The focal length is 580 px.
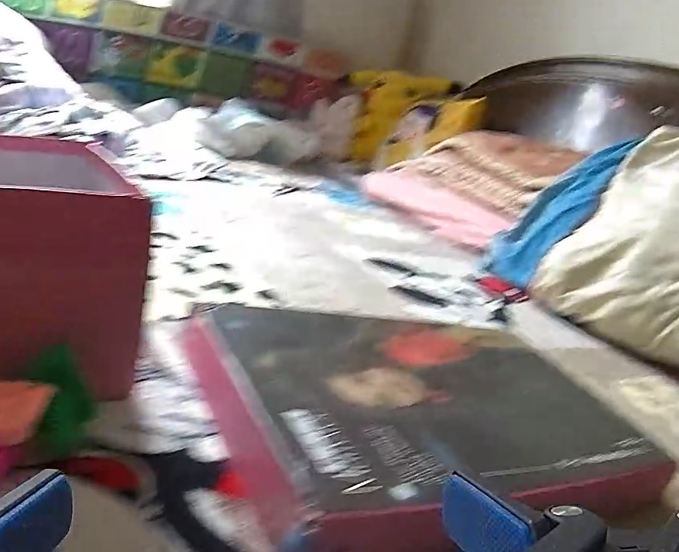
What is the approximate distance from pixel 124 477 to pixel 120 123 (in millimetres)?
1042

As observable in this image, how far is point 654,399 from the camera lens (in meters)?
0.533

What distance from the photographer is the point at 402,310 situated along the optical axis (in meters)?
0.578

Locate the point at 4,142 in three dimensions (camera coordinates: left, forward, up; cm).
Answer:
(24.6, 37.5, 10.7)

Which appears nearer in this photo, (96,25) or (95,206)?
(95,206)

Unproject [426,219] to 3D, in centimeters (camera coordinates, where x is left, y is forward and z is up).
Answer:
(-17.5, 115.8, 11.5)

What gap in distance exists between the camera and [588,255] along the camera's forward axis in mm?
709

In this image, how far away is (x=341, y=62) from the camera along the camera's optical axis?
2011mm

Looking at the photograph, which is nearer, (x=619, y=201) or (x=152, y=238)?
(x=152, y=238)

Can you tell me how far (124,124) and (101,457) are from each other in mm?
1025

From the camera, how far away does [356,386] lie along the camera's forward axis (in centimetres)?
31.3

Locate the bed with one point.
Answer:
[326,253]

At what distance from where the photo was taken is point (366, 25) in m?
2.057

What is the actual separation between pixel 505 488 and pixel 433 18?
2.153m

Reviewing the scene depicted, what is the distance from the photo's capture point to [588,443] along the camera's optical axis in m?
0.320

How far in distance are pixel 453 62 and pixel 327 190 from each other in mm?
1032

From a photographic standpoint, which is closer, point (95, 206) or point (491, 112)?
point (95, 206)

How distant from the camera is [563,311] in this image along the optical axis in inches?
28.28
